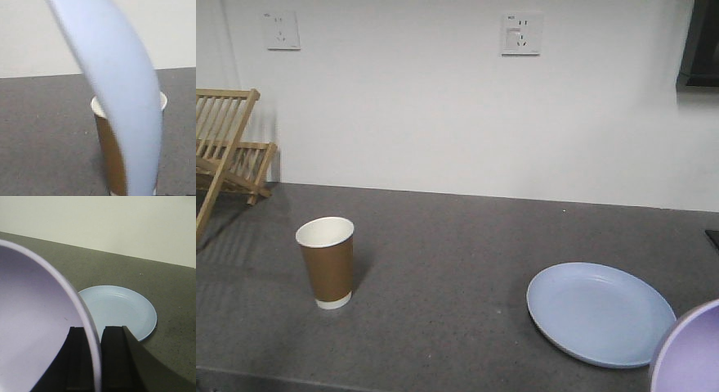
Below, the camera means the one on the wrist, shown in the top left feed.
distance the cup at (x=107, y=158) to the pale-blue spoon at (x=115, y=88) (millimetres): 403
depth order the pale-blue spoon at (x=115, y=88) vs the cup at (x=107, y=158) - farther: cup
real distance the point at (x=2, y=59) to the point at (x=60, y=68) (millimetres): 120
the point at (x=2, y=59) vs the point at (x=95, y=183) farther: point at (x=2, y=59)
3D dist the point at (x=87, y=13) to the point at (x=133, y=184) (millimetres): 42
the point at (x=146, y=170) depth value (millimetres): 101
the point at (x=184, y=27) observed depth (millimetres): 869
